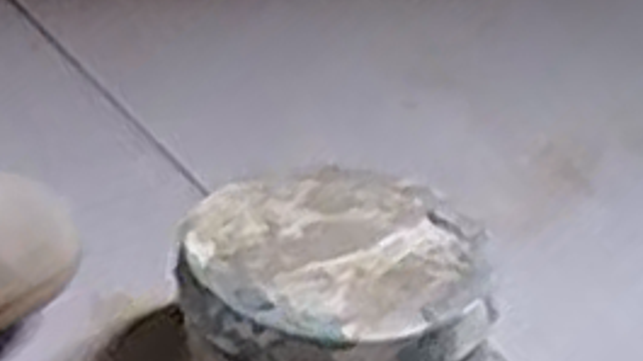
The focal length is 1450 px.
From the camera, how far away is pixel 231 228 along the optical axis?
1.692 ft

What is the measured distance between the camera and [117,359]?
0.546 metres

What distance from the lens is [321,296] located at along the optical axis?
484 millimetres

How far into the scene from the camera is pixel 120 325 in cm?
56.3

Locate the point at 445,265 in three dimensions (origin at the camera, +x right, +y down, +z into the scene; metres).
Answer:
(0.043, 0.030, 0.505)

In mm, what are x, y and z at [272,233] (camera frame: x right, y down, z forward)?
(-17, 19, 516)

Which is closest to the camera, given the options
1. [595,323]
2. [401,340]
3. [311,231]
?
[401,340]

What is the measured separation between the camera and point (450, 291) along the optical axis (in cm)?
49.0

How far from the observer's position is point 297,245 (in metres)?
0.514

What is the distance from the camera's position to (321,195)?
0.536 meters

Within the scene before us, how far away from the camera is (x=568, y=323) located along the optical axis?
63.0 centimetres

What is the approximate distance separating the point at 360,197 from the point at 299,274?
0.163ft

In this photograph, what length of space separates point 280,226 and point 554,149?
0.189 meters

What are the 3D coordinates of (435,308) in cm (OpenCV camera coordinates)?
(3.8, 4.3, 48.1)

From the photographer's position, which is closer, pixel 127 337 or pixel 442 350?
pixel 442 350

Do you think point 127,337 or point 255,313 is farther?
point 127,337

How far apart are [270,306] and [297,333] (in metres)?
0.013

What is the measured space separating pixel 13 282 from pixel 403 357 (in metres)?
0.145

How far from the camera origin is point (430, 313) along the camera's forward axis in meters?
0.479

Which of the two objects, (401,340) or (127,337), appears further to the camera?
(127,337)

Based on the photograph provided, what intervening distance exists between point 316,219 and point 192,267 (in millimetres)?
53

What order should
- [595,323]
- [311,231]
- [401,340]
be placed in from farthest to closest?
[595,323]
[311,231]
[401,340]

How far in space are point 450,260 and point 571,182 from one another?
180 mm
